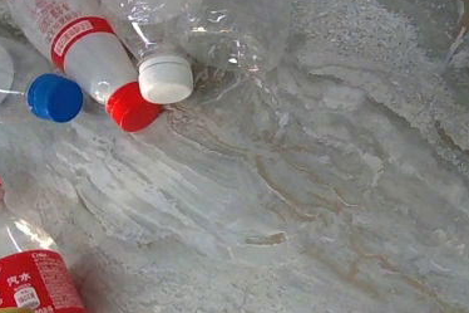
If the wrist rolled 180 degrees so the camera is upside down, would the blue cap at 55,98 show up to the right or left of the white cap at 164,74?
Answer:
Right.
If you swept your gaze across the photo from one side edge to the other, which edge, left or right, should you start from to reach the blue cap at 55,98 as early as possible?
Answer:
Left.
